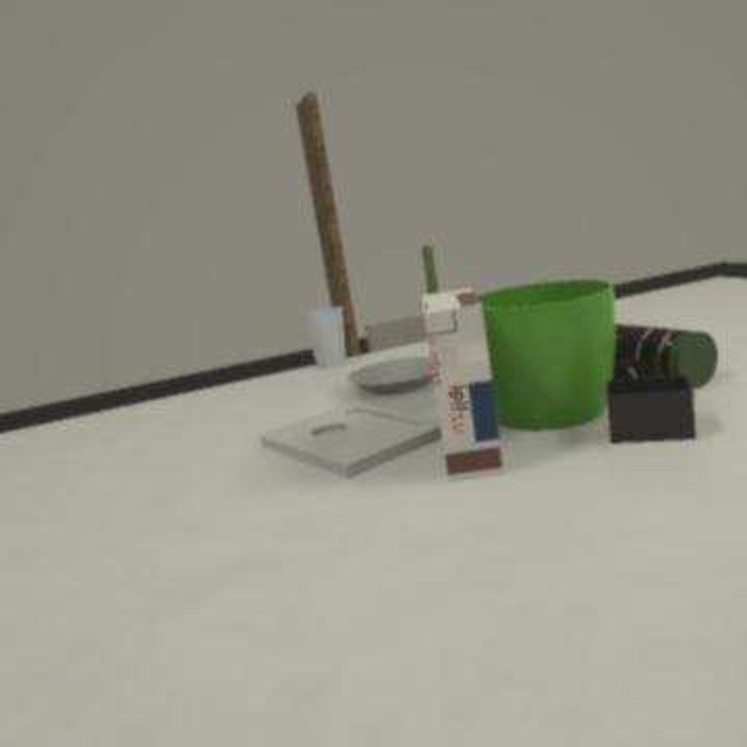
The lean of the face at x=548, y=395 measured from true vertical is 11 deg.
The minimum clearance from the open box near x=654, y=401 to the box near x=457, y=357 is 10.7 cm.
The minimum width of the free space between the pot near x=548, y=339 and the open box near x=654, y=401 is 1.2 cm.
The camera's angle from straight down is 77 deg.
